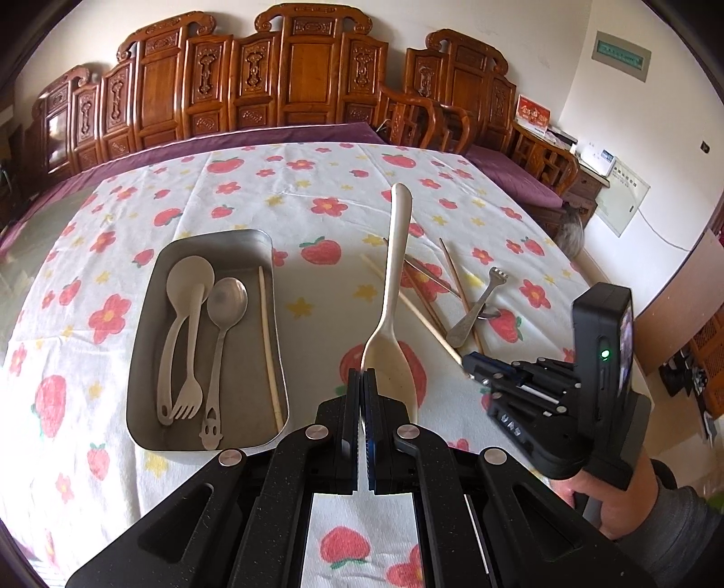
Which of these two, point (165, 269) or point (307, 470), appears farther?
point (165, 269)

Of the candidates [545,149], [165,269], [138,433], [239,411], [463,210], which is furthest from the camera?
[545,149]

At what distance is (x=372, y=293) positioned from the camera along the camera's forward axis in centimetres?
30.2

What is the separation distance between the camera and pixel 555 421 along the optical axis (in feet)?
0.426

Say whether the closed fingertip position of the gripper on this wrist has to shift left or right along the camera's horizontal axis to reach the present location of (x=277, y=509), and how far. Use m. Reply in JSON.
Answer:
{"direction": "left", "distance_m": 0.018}

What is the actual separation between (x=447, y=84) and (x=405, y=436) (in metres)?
1.563

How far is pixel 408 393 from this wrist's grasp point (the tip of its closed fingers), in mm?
29

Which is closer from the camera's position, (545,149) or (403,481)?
(403,481)

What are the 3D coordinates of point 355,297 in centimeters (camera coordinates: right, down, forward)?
(-0.6, -1.1, 29.4)

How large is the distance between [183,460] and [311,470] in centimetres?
17.6

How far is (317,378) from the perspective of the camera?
0.759ft

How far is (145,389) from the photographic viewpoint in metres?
0.164

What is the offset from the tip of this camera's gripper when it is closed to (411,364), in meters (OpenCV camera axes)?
(0.046, 0.018, 0.123)

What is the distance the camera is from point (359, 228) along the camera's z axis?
37.3 cm

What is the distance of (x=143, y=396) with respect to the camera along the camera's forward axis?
0.157 metres

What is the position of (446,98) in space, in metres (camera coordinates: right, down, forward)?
(0.431, -1.066, 1.072)

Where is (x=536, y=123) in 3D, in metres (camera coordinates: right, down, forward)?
(1.086, -1.145, 1.188)

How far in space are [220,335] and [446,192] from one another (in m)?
0.471

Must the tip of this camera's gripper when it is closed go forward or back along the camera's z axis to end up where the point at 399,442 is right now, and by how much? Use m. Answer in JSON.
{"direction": "back", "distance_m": 0.056}

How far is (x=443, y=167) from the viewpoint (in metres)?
0.598

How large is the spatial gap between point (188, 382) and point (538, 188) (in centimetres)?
131.1

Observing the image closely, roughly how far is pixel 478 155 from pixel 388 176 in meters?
0.836

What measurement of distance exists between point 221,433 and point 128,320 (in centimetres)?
17.6

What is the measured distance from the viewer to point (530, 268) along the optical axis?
0.388 meters

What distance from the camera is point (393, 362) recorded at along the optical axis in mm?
140

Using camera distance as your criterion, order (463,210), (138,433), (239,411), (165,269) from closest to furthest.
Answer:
1. (138,433)
2. (239,411)
3. (165,269)
4. (463,210)

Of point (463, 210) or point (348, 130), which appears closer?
point (463, 210)
